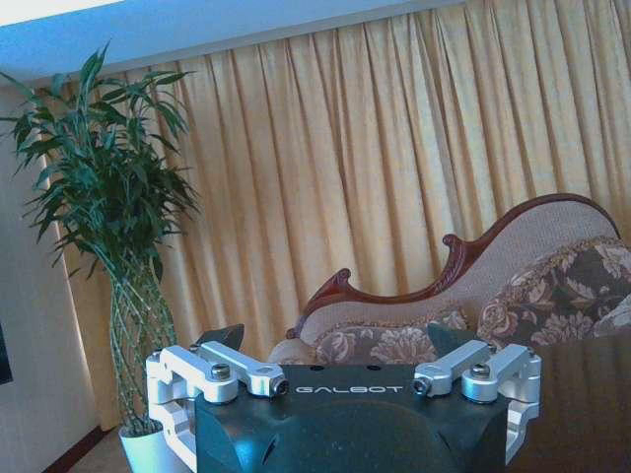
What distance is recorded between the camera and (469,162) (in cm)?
247.2

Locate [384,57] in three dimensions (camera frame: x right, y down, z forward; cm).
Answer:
(42.6, -117.3, 245.9)

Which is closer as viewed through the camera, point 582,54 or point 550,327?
point 550,327

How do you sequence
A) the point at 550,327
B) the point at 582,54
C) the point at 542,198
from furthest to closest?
the point at 582,54 → the point at 542,198 → the point at 550,327

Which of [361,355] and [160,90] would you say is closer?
[361,355]

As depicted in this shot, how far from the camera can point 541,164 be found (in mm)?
2460

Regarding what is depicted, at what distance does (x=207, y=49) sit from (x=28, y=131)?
111.9 cm

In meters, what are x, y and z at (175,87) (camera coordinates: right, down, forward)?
(-0.911, -0.999, 2.492)

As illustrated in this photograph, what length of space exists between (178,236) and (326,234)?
95.6 centimetres

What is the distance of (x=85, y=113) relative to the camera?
1759 millimetres

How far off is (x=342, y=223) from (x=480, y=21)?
1.56 meters

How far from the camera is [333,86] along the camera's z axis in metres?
2.48

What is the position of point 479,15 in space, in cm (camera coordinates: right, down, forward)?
(103.4, -144.3, 244.9)

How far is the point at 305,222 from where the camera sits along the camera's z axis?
252.1cm

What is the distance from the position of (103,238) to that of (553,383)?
71.52 inches

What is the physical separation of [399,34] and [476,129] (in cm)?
77.1

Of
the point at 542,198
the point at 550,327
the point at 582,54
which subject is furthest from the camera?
the point at 582,54

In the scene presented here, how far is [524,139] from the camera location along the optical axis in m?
2.46

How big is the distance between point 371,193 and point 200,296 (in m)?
1.30

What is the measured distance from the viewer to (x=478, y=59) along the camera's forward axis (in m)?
2.46

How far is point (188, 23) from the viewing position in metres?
2.00

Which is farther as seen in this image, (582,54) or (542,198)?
(582,54)

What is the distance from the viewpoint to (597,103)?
2426mm
